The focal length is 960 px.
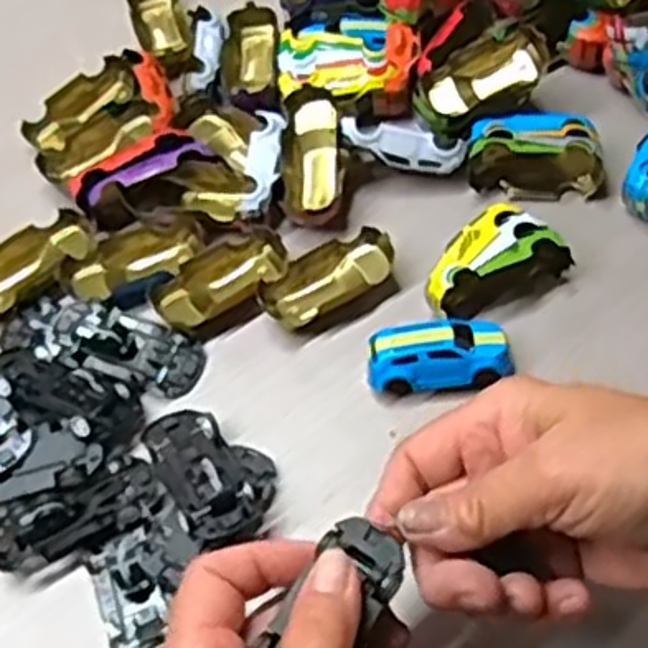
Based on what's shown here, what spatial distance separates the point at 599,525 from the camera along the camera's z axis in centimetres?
28.8

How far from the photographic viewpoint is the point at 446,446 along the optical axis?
12.99 inches

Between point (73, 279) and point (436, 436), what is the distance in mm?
210

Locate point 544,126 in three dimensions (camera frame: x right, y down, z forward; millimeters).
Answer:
(110, -99, 467)

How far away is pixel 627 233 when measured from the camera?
0.449 metres

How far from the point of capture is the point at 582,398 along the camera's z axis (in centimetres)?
30.8

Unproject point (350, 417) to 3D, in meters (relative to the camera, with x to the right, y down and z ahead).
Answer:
(0.013, 0.040, 0.424)

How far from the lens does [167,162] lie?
0.481 metres

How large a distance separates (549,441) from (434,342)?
116 mm

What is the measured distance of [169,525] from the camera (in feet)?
1.299

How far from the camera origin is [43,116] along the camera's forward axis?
20.77 inches

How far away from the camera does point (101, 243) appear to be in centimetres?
47.5

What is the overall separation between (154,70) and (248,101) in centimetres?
5.4

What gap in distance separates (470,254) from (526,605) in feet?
0.558

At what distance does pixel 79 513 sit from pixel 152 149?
0.179m

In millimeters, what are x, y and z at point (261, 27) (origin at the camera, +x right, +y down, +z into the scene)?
(-33, -164, 540)

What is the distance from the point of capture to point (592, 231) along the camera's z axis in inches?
17.76
